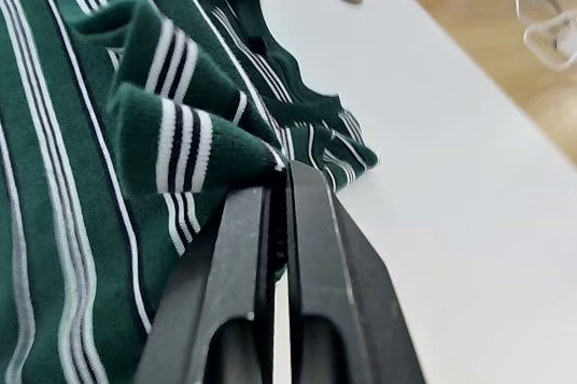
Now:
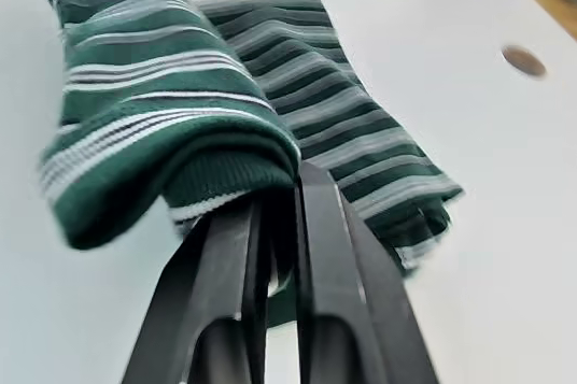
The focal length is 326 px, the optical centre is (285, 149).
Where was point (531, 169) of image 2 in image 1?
[348, 78]
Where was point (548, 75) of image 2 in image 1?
[364, 3]
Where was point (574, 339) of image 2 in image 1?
[379, 196]
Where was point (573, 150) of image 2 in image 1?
[381, 60]
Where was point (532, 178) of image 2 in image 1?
[348, 85]
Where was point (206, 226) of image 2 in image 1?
on the gripper
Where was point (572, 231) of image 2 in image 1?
[378, 121]
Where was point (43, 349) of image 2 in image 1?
out of view
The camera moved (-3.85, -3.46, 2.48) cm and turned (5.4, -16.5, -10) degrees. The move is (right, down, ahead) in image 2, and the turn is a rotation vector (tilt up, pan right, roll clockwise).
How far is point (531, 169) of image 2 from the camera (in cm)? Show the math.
Match in image 1: (348, 78)
Lens distortion: small
With the camera's turn undone = (348, 78) rotated by (-5.4, 16.5, 10) degrees = (462, 125)
Disparity in x = 462 - 531 = -69 px
Pixels from centre = 462 - 285 = 177 px
Depth = (focal length * move right - pixels from centre * move ahead) / disparity = (326 * (-3.85) - 177 * 2.48) / (-69) = (-1255.1 - 438.96) / (-69) = -1694.06 / (-69) = 24.6 cm
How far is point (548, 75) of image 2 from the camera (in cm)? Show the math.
Match in image 1: (364, 3)
Lens distortion: small
With the camera's turn undone = (364, 3) rotated by (-5.4, 16.5, 10) degrees = (494, 48)
Disparity in x = 494 - 548 = -54 px
Pixels from centre = 494 - 285 = 209 px
Depth = (focal length * move right - pixels from centre * move ahead) / disparity = (326 * (-3.85) - 209 * 2.48) / (-54) = (-1255.1 - 518.32) / (-54) = -1773.42 / (-54) = 32.8 cm
